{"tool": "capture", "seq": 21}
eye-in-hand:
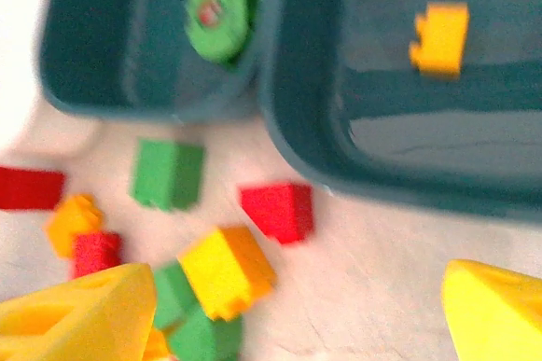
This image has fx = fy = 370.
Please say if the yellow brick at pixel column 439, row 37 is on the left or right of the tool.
Right
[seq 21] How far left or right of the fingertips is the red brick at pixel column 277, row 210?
0.4 inches left
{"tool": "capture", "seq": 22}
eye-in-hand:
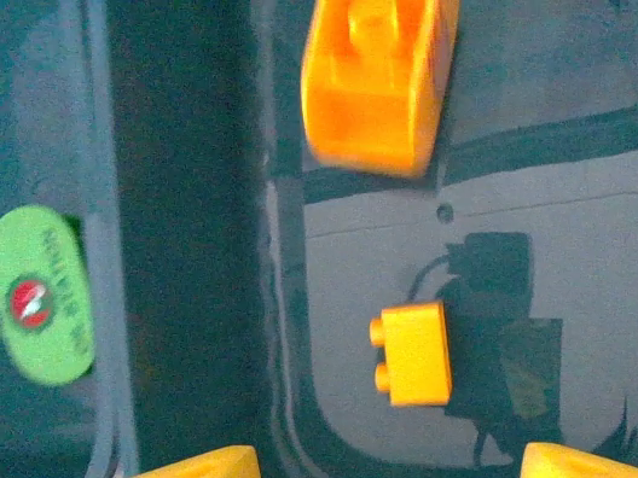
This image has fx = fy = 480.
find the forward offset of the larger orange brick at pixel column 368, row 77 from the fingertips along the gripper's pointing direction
About 3.0 inches
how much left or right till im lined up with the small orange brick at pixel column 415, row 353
0.4 inches right
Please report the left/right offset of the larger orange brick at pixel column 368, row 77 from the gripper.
0.2 inches left
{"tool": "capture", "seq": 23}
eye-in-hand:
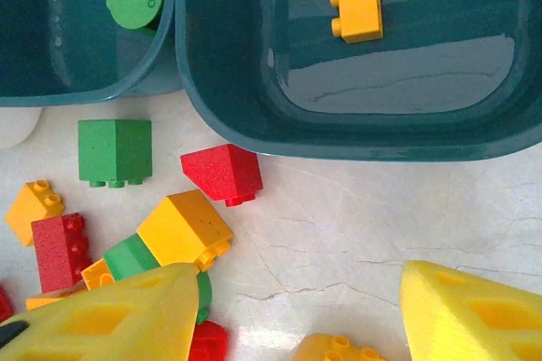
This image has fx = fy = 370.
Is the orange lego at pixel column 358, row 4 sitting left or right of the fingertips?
Right
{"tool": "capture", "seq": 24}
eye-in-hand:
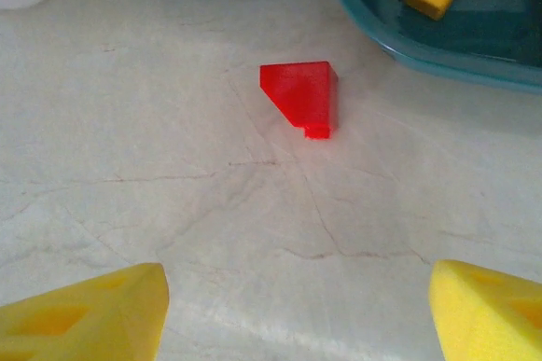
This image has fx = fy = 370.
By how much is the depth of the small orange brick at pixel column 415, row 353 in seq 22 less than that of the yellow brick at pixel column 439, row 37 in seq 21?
1.2 inches
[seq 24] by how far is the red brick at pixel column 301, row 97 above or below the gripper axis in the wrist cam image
0.8 inches up
